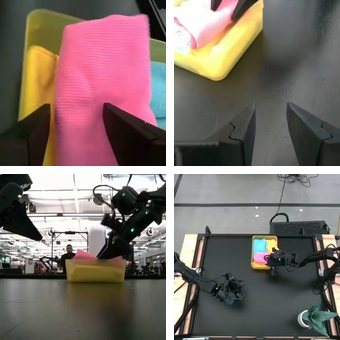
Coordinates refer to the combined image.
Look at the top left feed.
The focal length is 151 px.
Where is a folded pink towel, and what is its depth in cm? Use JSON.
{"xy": [98, 78], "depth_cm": 11.2}
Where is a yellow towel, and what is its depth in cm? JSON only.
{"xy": [37, 69], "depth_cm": 13.1}
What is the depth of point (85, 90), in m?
0.109
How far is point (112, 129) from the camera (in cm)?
9.0
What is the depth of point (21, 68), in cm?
18.4
